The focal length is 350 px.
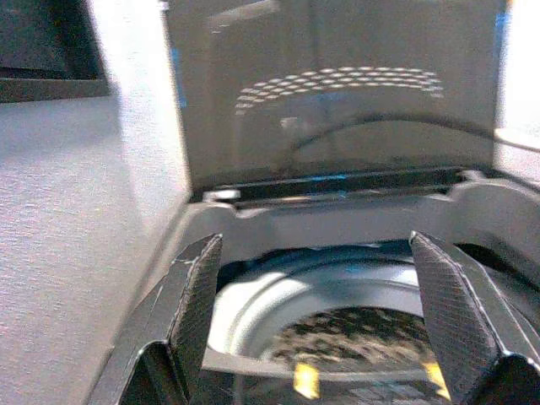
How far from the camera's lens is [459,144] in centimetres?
46.8

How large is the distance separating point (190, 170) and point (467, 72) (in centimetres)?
39.1

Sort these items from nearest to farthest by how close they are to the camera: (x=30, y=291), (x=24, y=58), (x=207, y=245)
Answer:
(x=207, y=245) < (x=30, y=291) < (x=24, y=58)

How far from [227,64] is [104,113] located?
9.53 inches

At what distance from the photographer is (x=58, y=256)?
1.392 feet

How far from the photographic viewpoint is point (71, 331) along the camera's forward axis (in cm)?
44.0

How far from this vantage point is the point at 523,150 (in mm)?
457

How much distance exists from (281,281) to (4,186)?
1.198ft

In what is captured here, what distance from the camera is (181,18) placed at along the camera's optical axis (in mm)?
435

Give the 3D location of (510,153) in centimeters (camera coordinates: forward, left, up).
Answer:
(46.5, -32.4, 6.4)

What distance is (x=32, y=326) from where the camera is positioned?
0.38 metres

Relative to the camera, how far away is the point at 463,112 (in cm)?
45.2

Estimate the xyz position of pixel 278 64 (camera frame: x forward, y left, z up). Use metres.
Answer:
(0.439, -0.008, 0.175)

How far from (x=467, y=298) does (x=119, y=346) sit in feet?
0.24

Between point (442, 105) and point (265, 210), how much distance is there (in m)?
0.27

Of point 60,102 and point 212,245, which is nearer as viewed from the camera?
point 212,245

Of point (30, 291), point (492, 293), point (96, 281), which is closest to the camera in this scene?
point (492, 293)

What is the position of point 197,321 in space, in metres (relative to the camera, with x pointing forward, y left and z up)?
(0.083, 0.018, -0.029)

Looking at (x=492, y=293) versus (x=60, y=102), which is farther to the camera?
(x=60, y=102)

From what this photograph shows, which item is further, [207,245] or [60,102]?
[60,102]

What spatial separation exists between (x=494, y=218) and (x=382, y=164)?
6.19 inches

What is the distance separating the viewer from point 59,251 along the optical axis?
1.400ft

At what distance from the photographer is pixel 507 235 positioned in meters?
0.43
